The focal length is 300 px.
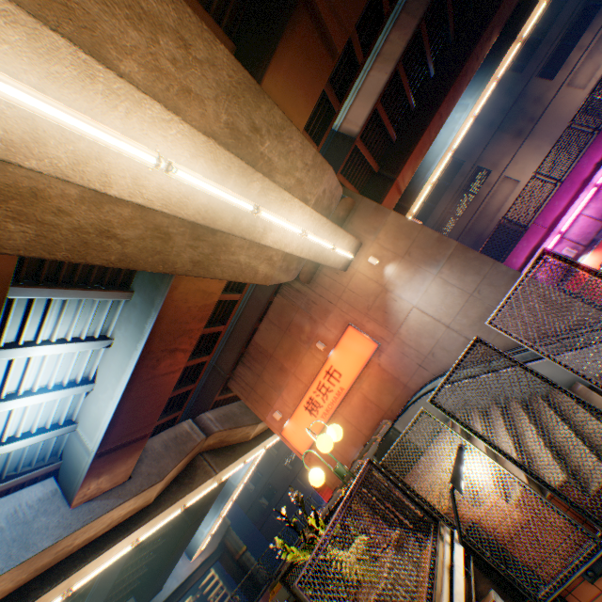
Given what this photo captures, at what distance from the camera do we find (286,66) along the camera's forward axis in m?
7.27

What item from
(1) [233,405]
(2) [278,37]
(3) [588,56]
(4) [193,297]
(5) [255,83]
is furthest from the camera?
(3) [588,56]

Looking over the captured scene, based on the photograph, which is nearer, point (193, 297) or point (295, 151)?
point (295, 151)

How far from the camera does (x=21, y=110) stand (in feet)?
10.8

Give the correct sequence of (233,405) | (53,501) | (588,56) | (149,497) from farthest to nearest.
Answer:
1. (588,56)
2. (233,405)
3. (149,497)
4. (53,501)

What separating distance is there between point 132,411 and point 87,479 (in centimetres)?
287

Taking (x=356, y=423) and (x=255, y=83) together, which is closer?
(x=255, y=83)

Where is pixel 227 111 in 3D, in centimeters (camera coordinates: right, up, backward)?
(-143, 367, -582)

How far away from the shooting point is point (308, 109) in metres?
8.59

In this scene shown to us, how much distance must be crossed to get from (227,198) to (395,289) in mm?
9036

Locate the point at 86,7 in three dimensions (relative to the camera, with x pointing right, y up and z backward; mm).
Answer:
(-2628, 3582, -3680)

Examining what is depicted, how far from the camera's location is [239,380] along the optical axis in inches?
658

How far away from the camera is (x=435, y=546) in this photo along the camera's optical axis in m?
3.68

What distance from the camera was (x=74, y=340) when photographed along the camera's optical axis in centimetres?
860

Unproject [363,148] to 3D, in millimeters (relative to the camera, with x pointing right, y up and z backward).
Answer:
(3086, 7542, -14852)

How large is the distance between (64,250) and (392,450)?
20.2 ft

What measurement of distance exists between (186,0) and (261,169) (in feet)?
11.2

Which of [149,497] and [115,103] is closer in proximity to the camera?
[115,103]

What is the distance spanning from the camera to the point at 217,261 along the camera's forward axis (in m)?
7.93

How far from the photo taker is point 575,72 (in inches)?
1179

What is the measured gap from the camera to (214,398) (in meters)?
17.6

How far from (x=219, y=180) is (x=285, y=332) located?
10439mm

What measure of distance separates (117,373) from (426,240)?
40.3 feet
